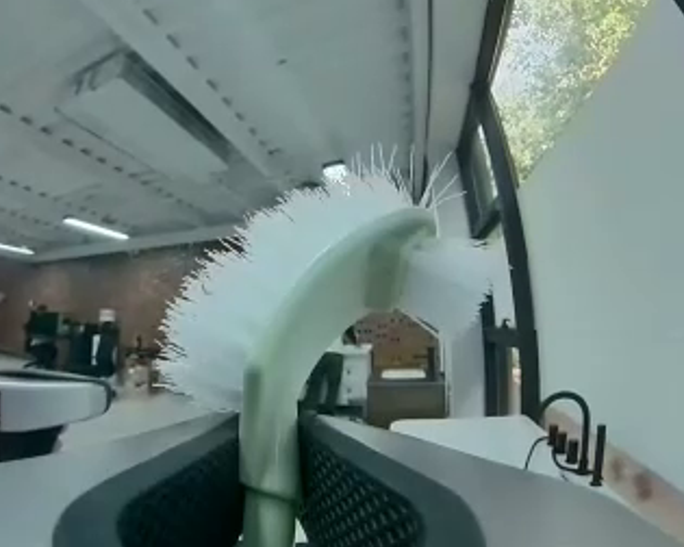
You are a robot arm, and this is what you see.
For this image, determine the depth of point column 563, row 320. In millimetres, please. 1857 mm.
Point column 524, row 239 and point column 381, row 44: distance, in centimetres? 211.9 cm.
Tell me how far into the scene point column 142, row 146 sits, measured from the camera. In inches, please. 123.3 in.
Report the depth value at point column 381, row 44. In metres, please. 2.660 m.
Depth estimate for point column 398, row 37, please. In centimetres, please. 259.4 cm.
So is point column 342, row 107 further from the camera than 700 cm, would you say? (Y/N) N.
